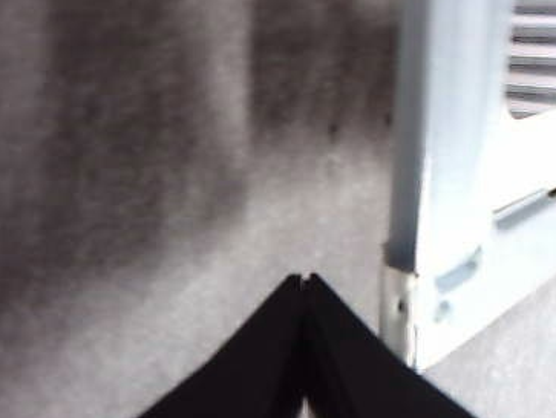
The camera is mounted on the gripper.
Q: If you measured from the camera, would the door near <444, 65> or pixel <544, 192> be closer?
Options: the door near <444, 65> | pixel <544, 192>
A: the door near <444, 65>
Q: Could you tell me how far apart the door near <444, 65> and pixel <492, 305> really are?
Options: 4 cm | 6 cm
A: 6 cm
Q: What is the direct line distance between pixel <544, 192> and pixel <166, 141>?
Options: 37 cm | 4 cm | 9 cm | 18 cm
A: 9 cm
Q: Is pixel <403, 310> nearer the camera than pixel <492, 305> is?
Options: Yes | No
A: Yes
Q: please estimate depth for pixel <166, 141>
Options: 6 cm | 13 cm | 9 cm | 4 cm
A: 13 cm
Q: does pixel <187, 78> sit further than 10 cm away from the lens
Options: No | Yes
A: Yes
Q: Find the distance between pixel <187, 78> and pixel <403, 310>.
Options: 6 cm | 8 cm
A: 6 cm
